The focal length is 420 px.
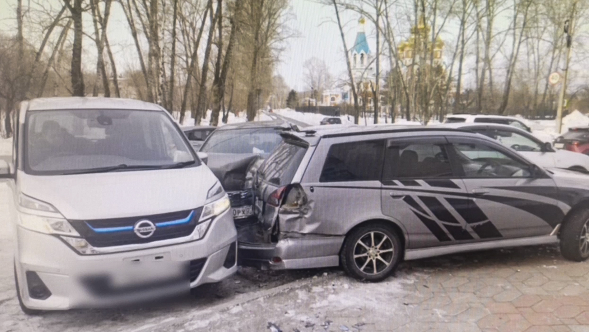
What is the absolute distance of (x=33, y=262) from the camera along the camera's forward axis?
3004mm

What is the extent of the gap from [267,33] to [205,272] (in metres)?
19.5

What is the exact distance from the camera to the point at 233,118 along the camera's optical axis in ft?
164

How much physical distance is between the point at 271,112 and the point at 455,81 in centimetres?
1704

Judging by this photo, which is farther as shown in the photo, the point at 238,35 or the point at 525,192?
the point at 238,35

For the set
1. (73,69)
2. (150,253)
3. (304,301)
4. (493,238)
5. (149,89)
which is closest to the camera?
(150,253)

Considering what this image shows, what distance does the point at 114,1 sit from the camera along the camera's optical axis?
1423 cm

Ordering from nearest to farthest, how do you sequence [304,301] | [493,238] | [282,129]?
[304,301], [493,238], [282,129]

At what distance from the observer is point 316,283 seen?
4074 mm

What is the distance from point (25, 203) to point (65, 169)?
590 millimetres

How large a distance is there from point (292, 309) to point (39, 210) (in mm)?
2141

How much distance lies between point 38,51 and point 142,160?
1295 cm

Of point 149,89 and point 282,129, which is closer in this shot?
point 282,129

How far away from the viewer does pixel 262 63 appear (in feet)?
76.5

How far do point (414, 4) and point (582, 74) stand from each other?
11670mm

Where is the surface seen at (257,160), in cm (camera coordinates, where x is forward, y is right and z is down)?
(559, -50, -7)

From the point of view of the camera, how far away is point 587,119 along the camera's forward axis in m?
12.8

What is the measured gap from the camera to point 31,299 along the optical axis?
3059 mm

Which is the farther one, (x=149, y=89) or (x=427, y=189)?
(x=149, y=89)

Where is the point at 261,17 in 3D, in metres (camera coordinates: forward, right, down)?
(19.84, -1.58, -7.06)

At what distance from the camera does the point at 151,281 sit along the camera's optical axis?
316cm

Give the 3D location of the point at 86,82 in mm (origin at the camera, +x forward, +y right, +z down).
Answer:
(15000, -7508, -2998)

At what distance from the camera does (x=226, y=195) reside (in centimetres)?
395
